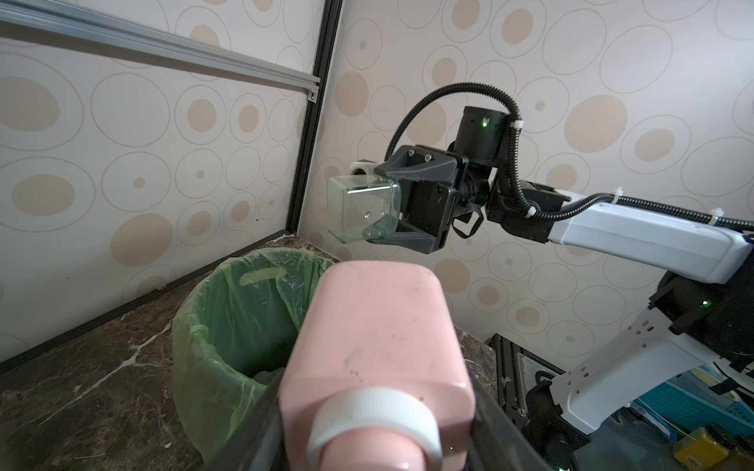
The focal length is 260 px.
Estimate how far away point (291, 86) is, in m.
0.678
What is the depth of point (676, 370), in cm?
32.1
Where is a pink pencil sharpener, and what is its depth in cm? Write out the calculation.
Position in the image: (375, 338)
Endpoints: (287, 365), (465, 365)
Size in the image = 465 - 287 = 178 px
True size ≈ 5.0 cm
Distance = focal length × true size / size in the image = 260 × 5.0 / 178 = 7.3 cm
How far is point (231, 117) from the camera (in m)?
0.568
